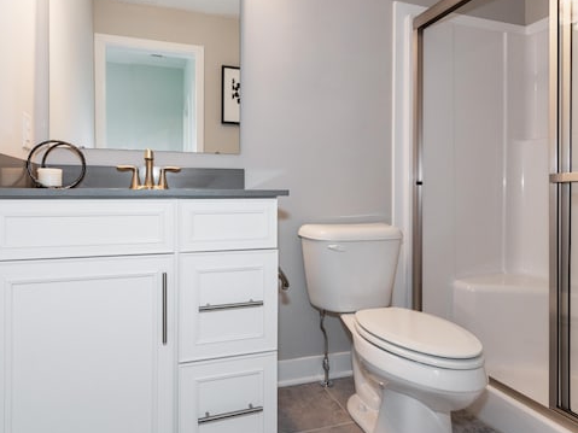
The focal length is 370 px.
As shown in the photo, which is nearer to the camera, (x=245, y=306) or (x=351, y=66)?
(x=245, y=306)

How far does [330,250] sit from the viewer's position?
1591mm

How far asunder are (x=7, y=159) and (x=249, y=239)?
0.78 metres

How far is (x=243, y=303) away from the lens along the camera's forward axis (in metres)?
1.12

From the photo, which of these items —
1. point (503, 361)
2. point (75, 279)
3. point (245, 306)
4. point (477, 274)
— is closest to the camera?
point (75, 279)

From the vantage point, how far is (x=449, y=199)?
6.92ft

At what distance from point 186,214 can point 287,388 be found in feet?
3.74

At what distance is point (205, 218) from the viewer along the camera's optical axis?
1.07m

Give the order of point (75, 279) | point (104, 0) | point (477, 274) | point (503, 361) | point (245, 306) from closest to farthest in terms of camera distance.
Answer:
1. point (75, 279)
2. point (245, 306)
3. point (104, 0)
4. point (503, 361)
5. point (477, 274)

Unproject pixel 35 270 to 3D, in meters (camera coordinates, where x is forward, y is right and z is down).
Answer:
(0.91, -0.64, 0.14)

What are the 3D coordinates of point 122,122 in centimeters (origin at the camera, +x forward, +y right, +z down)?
(149, -70, -39)

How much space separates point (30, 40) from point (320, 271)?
4.73 feet

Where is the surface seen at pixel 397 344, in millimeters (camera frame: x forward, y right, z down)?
(1201, 334, 397)

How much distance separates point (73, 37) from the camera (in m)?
1.42

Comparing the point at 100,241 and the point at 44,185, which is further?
the point at 44,185

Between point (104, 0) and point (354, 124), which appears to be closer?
point (104, 0)

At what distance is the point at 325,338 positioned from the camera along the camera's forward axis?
1853 mm

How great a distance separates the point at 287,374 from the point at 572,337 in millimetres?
1149

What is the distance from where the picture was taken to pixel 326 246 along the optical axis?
5.23 feet

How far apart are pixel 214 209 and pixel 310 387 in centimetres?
115

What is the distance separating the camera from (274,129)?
174 cm

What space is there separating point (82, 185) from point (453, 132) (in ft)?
6.19

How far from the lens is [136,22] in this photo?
1.49 meters
